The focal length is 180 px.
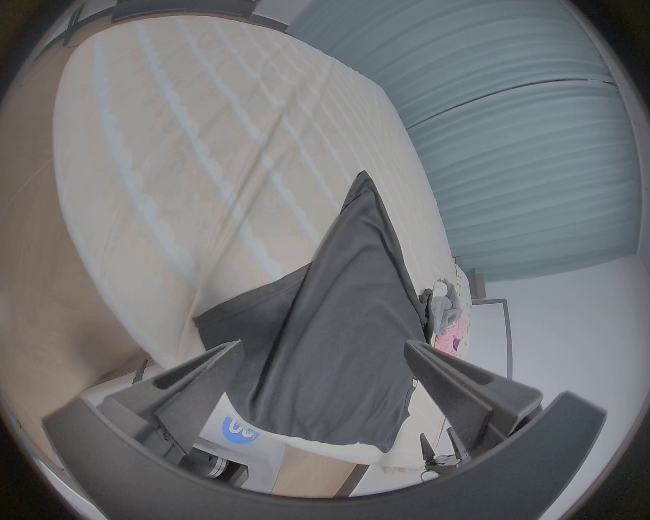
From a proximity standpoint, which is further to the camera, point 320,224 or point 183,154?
point 320,224

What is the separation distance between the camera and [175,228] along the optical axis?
124mm

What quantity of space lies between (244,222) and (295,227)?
0.216ft

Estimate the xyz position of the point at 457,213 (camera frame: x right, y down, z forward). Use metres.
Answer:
(1.192, -0.412, 1.316)

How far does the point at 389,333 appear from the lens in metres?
0.340

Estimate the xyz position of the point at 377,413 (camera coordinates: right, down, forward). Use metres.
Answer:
(0.108, 0.311, 0.275)

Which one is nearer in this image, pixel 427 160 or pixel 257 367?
pixel 257 367

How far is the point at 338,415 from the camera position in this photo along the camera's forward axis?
0.694 ft

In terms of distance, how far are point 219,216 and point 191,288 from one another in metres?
0.072

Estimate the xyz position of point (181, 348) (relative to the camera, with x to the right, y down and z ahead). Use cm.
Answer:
(-12.2, 7.6, 11.5)

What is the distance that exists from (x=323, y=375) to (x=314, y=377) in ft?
0.051

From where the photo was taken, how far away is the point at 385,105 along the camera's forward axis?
2.375 ft

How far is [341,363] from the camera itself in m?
0.234

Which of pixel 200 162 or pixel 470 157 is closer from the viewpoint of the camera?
pixel 200 162

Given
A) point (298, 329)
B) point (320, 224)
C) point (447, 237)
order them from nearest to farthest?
1. point (298, 329)
2. point (320, 224)
3. point (447, 237)

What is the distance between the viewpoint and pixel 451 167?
1135 mm

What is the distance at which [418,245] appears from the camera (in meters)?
0.563

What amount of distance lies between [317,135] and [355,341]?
1.164 feet

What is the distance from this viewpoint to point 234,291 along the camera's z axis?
155 mm

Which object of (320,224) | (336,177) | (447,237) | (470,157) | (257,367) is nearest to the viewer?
(257,367)

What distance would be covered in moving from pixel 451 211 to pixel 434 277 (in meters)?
1.067

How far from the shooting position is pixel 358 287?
0.283 meters

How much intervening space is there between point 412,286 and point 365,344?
0.700 feet
